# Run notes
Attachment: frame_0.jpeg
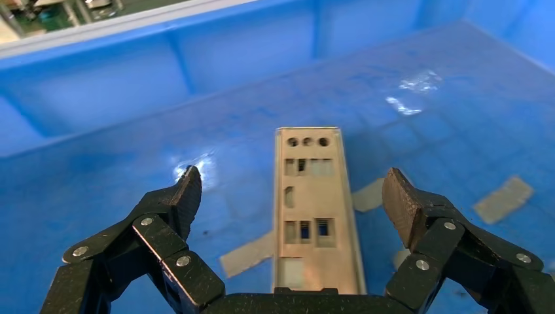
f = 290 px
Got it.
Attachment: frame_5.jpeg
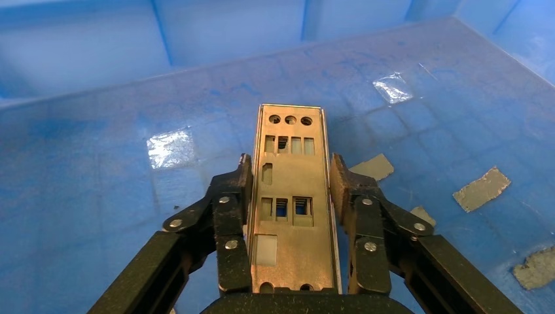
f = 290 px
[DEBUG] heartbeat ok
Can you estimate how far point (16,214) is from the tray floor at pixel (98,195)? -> 52 millimeters
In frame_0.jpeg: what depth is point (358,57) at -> 326 millimeters
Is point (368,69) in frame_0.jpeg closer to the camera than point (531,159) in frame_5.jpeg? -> no
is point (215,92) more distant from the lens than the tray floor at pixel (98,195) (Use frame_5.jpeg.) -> yes
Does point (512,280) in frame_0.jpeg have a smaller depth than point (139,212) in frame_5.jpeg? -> yes
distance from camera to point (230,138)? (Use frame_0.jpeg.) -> 263 millimeters
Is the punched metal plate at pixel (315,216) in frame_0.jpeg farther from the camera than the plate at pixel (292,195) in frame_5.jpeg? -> yes
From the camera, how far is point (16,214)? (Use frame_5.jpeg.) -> 191 millimeters
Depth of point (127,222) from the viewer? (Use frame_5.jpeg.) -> 191 millimeters
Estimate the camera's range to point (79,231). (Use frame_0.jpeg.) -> 213 millimeters
